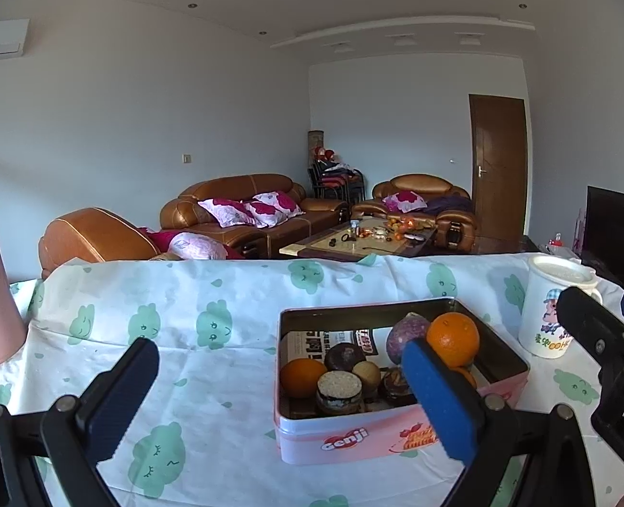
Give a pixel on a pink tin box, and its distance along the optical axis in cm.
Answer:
(355,437), 15.8 cm

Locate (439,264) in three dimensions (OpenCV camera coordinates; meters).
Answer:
(0.174, 0.015, 0.373)

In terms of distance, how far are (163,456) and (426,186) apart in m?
4.104

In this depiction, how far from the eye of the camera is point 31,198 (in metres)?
1.383

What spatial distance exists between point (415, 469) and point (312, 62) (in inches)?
207.51

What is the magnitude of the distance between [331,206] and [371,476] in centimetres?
363.1

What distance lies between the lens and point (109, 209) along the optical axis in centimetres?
203.1

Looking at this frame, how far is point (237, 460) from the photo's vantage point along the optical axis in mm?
163

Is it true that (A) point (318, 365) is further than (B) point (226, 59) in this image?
No

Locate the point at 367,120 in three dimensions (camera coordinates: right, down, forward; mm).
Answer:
(917, -2076, 4229)

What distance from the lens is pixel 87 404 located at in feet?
0.176

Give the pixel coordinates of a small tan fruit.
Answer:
[366,372]

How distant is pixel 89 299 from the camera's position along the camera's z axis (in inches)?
12.18

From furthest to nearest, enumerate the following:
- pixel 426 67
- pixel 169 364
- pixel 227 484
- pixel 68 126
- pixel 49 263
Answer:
pixel 426 67
pixel 68 126
pixel 49 263
pixel 169 364
pixel 227 484

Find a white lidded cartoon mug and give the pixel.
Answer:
[552, 307]

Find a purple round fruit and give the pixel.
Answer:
(401,338)

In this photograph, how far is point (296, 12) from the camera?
2644 mm

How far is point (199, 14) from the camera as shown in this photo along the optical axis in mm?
2327

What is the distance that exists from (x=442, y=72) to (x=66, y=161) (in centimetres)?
477.6

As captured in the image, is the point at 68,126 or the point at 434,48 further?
the point at 434,48

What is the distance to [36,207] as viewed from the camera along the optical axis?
4.695 ft

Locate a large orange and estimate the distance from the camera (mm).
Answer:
[452, 338], 208 mm
